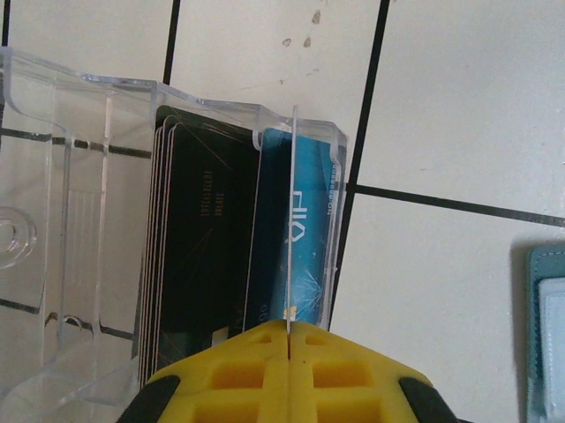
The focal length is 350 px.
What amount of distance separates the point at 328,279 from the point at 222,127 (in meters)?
0.089

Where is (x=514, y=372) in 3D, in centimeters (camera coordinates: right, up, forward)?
(10.4, -7.1, 15.5)

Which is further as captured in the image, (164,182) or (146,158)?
(146,158)

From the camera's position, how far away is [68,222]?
19.2cm

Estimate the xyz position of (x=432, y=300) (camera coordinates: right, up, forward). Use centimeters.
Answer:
(6.9, -4.0, 15.9)

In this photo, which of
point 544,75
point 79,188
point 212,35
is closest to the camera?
point 544,75

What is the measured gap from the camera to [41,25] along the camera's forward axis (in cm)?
18.6

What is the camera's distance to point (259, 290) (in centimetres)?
12.5

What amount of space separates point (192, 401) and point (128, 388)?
0.536ft

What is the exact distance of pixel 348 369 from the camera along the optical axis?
0.071 metres

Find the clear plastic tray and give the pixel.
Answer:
[71,203]

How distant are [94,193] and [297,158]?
0.122m

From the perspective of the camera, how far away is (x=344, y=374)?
72 millimetres

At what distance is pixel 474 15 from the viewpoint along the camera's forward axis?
14.7 centimetres

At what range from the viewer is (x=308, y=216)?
14.2 cm

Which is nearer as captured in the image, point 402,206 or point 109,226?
point 402,206

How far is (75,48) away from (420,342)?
230 mm

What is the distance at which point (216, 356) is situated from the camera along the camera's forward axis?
0.236ft
